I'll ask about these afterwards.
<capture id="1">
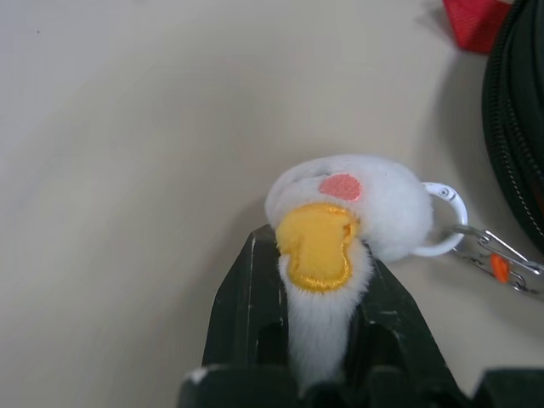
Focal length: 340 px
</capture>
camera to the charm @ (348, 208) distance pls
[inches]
around 2.9 in
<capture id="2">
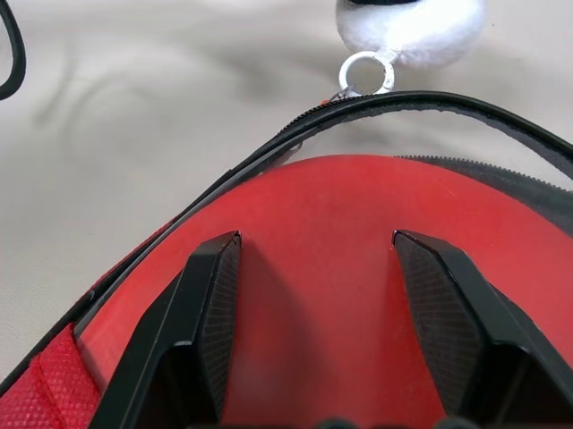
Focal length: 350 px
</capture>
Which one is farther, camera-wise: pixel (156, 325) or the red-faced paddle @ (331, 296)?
the red-faced paddle @ (331, 296)
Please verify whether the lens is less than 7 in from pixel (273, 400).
yes
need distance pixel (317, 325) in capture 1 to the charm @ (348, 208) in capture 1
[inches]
around 1.0 in
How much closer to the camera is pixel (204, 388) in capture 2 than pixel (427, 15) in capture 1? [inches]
3.1 in
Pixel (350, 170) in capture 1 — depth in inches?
around 3.2 in
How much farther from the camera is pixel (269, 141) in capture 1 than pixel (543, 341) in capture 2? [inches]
2.3 in
